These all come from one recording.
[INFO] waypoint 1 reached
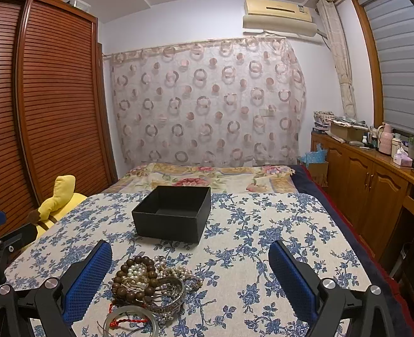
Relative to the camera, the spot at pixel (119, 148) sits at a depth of 7.7 ft.
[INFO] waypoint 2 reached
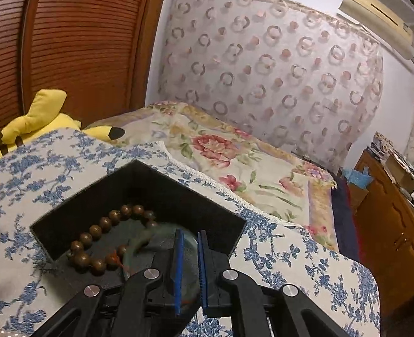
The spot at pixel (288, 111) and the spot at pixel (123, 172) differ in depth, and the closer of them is the spot at pixel (123, 172).
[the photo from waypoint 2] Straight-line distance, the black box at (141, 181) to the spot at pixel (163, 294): 0.5 ft.
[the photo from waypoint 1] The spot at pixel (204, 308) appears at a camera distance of 0.7 ft.
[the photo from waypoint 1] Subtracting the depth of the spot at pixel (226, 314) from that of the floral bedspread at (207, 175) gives 4.2 ft.
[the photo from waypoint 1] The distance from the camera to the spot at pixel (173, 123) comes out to 7.3 ft.
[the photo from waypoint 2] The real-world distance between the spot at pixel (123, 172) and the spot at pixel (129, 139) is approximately 2.3 ft.
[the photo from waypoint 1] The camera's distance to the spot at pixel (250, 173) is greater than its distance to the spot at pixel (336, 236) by 3.8 ft.
